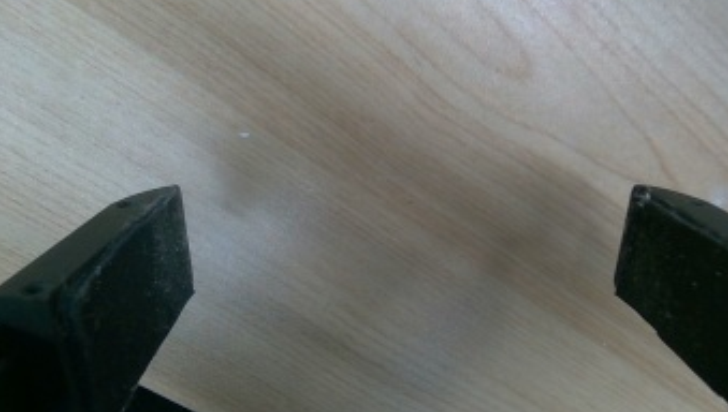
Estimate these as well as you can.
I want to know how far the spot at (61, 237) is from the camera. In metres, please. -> roughly 0.114 metres
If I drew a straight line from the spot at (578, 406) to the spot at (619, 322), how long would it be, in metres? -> roughly 0.028 metres
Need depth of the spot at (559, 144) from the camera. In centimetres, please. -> roughly 10.5 centimetres
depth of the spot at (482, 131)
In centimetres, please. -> roughly 10.4 centimetres
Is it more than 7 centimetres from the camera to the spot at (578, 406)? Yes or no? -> yes
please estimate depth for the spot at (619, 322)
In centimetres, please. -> roughly 12.1 centimetres
